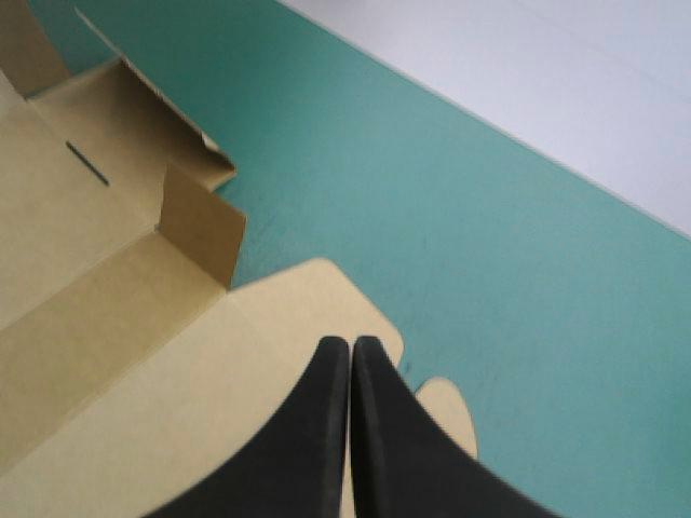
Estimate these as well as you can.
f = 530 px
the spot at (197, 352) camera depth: 452 millimeters
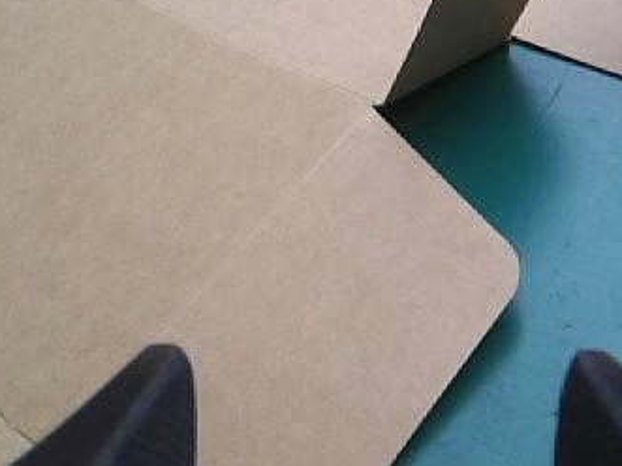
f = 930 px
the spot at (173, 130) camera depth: 430 millimeters
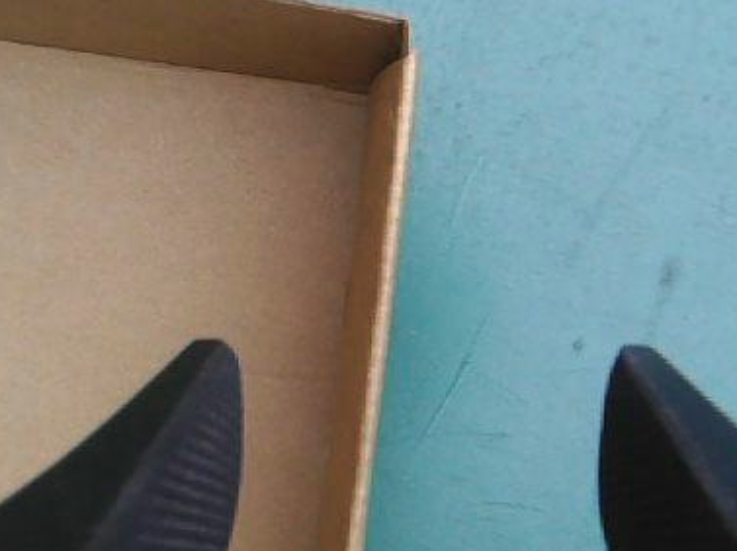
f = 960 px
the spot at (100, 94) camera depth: 297 millimeters
